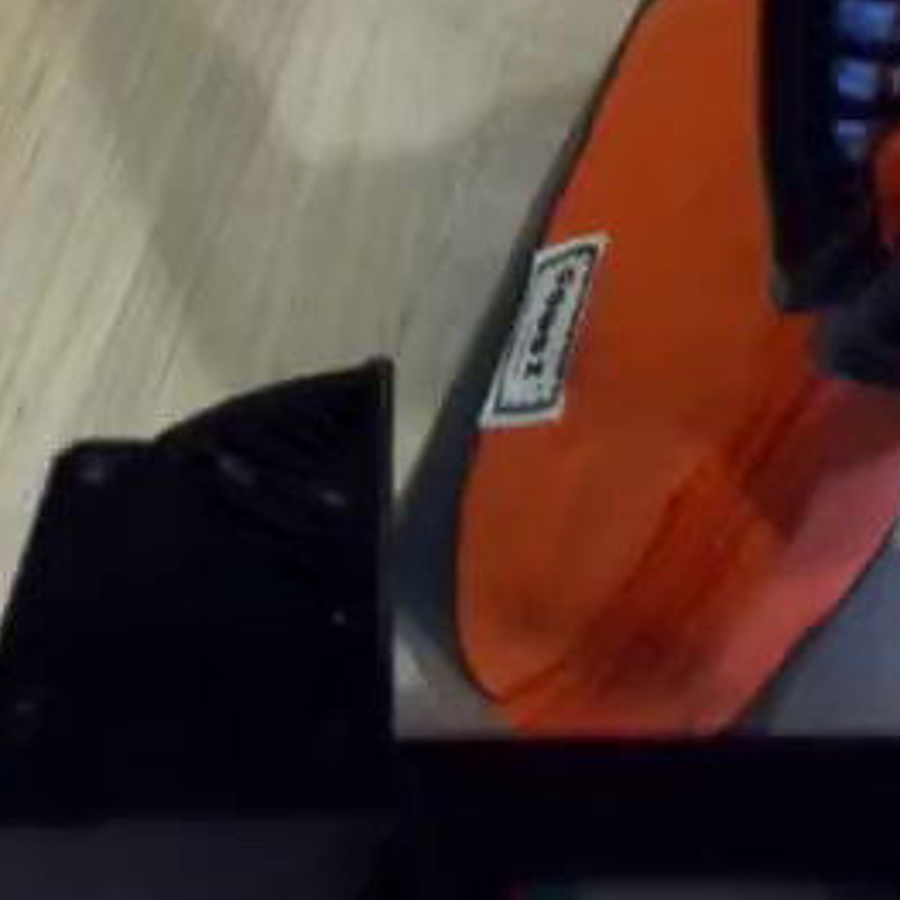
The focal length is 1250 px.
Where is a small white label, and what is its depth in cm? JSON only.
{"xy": [525, 402], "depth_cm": 22.1}
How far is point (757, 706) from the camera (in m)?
0.25
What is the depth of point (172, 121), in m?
0.28
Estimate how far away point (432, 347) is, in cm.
27.0
